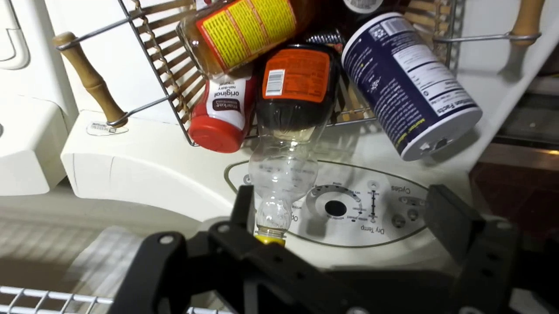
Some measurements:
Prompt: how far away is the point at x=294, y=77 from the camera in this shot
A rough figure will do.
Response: 37 centimeters

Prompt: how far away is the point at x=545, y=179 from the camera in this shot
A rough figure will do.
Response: 168 centimeters

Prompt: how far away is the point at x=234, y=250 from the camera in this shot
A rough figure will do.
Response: 10 centimeters

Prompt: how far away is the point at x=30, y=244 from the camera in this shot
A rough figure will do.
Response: 73 centimeters

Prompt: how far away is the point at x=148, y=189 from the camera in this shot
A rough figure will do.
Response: 53 centimeters

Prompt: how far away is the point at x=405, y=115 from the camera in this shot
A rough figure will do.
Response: 31 centimeters

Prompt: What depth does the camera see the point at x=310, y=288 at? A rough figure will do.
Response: 8 centimeters

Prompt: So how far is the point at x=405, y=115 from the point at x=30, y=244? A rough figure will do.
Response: 85 centimeters

